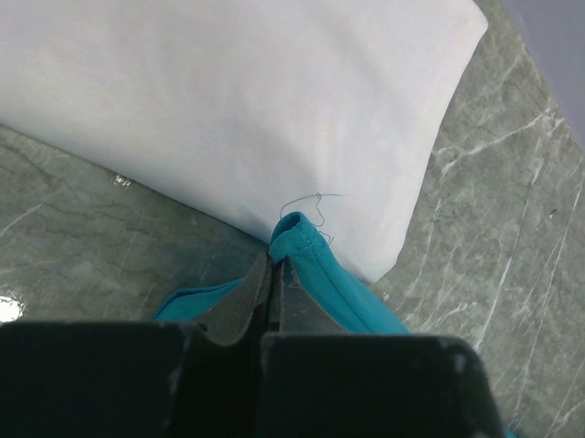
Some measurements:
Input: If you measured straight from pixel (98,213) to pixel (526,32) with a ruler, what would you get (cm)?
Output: 38.6 cm
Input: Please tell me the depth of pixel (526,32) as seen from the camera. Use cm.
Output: 32.6 cm
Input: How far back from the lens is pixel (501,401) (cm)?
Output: 38.3 cm
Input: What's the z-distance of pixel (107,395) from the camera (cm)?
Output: 2.9 cm
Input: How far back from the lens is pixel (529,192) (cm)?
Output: 36.4 cm
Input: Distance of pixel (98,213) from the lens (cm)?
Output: 17.1 cm
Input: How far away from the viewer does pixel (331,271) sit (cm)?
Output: 16.1 cm
